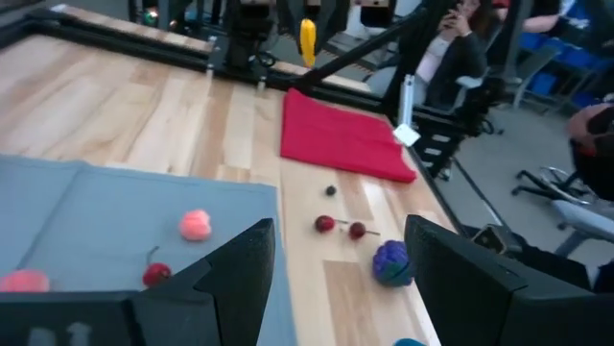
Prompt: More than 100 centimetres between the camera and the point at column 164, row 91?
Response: No

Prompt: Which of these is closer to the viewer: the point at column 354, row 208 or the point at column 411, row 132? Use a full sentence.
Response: Of the point at column 411, row 132 and the point at column 354, row 208, the one nearer the lens is the point at column 354, row 208.

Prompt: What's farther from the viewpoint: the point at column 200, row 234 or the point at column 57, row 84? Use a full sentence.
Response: Out of the point at column 200, row 234 and the point at column 57, row 84, the one further from the camera is the point at column 57, row 84.

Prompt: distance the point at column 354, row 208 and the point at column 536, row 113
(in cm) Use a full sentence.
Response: The direct distance between the point at column 354, row 208 and the point at column 536, row 113 works out to 635.7 centimetres.

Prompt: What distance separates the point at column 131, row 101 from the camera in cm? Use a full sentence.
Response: Measured from the camera, the point at column 131, row 101 is 49.1 centimetres away.

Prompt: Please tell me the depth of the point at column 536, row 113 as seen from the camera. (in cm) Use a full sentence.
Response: The distance between the lens and the point at column 536, row 113 is 535.8 centimetres.

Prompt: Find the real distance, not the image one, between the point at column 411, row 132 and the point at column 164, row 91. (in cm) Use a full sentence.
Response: Between the point at column 411, row 132 and the point at column 164, row 91, the distance is 49.8 centimetres.

